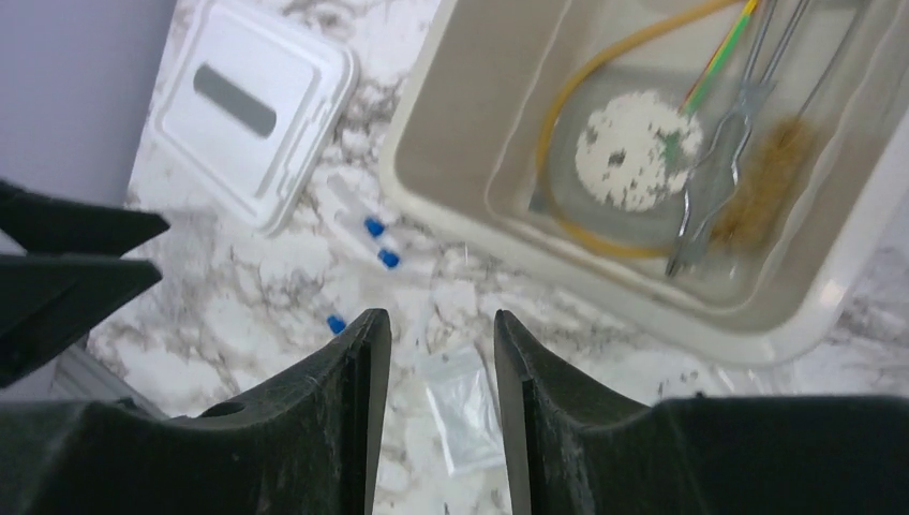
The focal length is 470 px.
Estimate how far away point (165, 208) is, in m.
0.591
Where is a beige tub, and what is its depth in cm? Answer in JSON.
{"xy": [429, 205], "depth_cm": 23.5}
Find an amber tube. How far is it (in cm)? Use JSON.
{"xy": [545, 147], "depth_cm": 35.3}
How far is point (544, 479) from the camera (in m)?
0.061
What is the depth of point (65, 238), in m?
0.298
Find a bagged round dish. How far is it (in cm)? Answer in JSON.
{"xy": [634, 150], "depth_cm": 30.6}
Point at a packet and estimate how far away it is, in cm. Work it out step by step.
Position in the image: (463, 412)
Edges: (445, 350), (476, 471)
Apparent span = √((476 - 445)² + (471 - 350)²) = 125 px
Actual span ≈ 9.7 cm
Depth = focal length · actual span / apparent span = 470 · 9.7 / 125 = 36.5 cm
